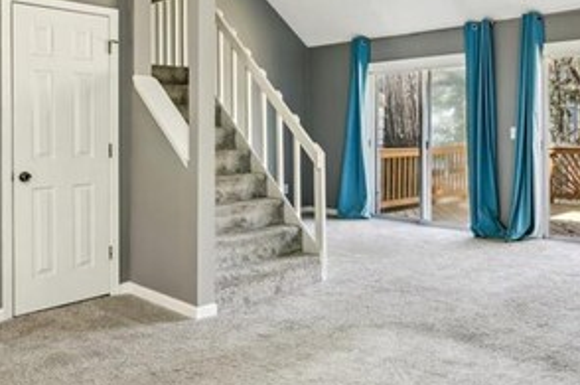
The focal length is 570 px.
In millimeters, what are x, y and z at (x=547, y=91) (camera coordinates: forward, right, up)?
(5593, 2711, 1051)

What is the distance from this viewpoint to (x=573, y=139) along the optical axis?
5.97 metres

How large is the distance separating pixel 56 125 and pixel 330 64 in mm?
4336

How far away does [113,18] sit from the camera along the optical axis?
432 cm

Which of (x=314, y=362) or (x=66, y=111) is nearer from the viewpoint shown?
(x=314, y=362)

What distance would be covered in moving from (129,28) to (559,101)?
174 inches

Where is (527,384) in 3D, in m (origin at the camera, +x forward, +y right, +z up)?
(2.64, 1.11, -0.88)

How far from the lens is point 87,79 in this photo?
4.28 m

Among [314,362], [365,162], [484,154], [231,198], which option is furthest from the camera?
[365,162]

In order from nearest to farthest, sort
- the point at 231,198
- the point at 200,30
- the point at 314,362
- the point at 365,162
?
the point at 314,362, the point at 200,30, the point at 231,198, the point at 365,162

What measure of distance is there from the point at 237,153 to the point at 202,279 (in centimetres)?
157

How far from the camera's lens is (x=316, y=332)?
11.5 ft

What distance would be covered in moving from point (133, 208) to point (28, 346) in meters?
1.23

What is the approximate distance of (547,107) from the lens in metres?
5.59

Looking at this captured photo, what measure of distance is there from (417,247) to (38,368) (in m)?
3.47

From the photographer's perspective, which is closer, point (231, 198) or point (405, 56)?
point (231, 198)

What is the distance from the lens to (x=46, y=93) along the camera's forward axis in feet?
13.5

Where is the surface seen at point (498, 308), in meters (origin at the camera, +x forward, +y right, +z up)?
(3.73, 1.39, -0.77)

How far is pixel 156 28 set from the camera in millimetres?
6696

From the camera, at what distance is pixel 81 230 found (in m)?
4.39

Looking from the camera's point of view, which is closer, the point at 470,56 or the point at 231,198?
the point at 231,198

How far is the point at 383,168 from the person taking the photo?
7.55 meters

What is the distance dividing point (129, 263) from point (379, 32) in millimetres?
4116
